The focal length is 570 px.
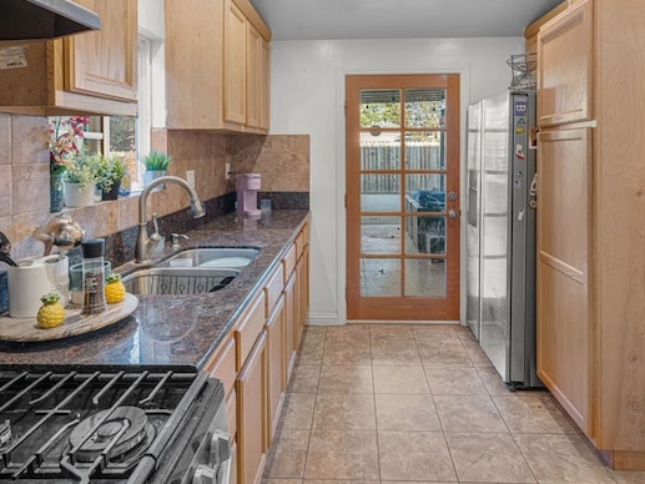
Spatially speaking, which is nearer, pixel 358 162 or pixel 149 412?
pixel 149 412

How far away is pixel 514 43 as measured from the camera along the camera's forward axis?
4.29m

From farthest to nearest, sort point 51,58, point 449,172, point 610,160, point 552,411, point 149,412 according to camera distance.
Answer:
point 449,172 > point 552,411 > point 610,160 > point 51,58 > point 149,412

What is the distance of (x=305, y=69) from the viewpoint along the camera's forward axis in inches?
173

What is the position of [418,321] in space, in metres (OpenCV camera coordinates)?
(0.77, 0.64, 4.54)

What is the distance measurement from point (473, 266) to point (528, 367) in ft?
3.76

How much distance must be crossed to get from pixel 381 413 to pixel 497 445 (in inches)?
23.7

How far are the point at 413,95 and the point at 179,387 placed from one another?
3686mm

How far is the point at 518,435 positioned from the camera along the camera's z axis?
2.65 m

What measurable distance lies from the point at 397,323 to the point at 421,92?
182 centimetres

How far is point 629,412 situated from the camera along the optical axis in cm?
231

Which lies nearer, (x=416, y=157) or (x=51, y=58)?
(x=51, y=58)

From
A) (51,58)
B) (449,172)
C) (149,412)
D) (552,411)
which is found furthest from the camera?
(449,172)

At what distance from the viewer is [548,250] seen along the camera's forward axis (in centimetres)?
284

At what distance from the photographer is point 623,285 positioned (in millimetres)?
2272

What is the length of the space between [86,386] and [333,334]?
322 cm

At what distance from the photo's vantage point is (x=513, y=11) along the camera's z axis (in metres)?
3.92

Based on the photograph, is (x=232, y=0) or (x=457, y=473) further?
(x=232, y=0)

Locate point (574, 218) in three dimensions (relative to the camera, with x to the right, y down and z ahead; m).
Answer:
(1.11, -0.10, 2.48)

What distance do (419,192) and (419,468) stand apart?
98.9 inches

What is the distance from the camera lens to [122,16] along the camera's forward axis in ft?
5.36

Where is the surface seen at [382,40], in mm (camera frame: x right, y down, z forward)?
(460, -1545, 4349)

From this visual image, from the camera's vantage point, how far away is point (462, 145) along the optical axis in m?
4.37
